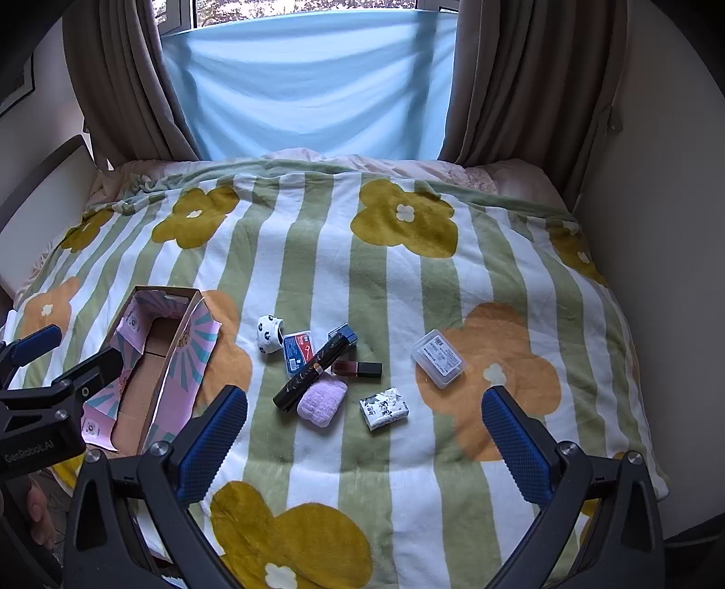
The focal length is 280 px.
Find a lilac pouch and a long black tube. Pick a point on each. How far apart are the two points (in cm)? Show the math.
Lilac pouch: pixel (321, 400), depth ≈ 36.8 cm
Long black tube: pixel (311, 371), depth ≈ 38.1 cm
Offset in the image plane ≈ 4.1 cm
Depth offset = 38.1 − 36.8 = 1.3 cm
Distance = √(offset in the image plane² + depth offset²) = √(4.1² + 1.3²) = 4.3 cm
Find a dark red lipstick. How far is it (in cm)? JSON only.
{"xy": [357, 369], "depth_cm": 42.5}
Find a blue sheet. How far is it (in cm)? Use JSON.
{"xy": [307, 82], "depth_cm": 72.5}
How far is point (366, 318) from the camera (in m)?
0.481
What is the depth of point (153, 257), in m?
0.516
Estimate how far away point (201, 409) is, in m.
0.369
